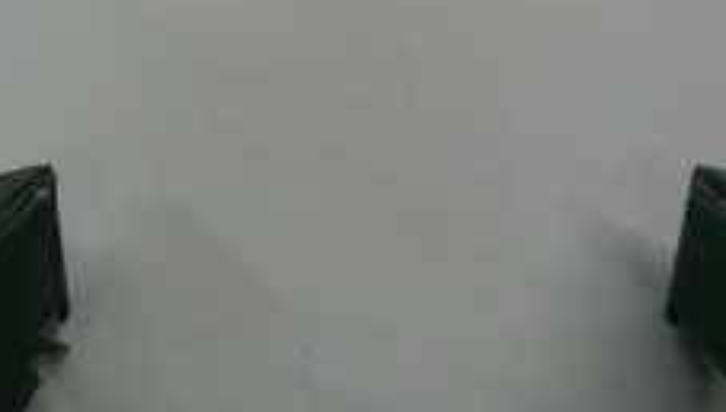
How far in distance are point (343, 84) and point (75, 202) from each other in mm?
48

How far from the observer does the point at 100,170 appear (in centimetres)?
10.9

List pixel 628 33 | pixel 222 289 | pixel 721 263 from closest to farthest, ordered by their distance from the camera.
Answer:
pixel 721 263 → pixel 222 289 → pixel 628 33

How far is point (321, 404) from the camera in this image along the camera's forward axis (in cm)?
9.9

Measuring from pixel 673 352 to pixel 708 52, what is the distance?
56mm

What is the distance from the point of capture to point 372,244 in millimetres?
108

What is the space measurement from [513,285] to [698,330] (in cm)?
2.6

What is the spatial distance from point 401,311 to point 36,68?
7.5 cm

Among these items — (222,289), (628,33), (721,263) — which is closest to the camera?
(721,263)

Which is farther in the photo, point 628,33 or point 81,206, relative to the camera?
point 628,33

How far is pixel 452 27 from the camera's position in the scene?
125 millimetres

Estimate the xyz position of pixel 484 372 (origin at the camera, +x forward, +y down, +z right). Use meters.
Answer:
(0.102, 0.023, 0.017)

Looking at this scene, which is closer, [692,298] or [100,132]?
[692,298]

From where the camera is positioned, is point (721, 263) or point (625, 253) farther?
point (625, 253)

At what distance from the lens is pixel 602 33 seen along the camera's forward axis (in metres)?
0.13

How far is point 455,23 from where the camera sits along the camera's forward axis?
126 mm

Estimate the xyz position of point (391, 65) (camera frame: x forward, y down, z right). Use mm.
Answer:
(121, -25, 5)

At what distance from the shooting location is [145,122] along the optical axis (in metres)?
0.11

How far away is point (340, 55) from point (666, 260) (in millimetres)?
62

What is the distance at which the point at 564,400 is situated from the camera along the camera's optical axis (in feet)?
0.34

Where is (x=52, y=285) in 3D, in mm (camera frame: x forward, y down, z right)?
(85, 10, -39)

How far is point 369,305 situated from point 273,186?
0.94 inches

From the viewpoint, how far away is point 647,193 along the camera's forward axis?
0.12 m
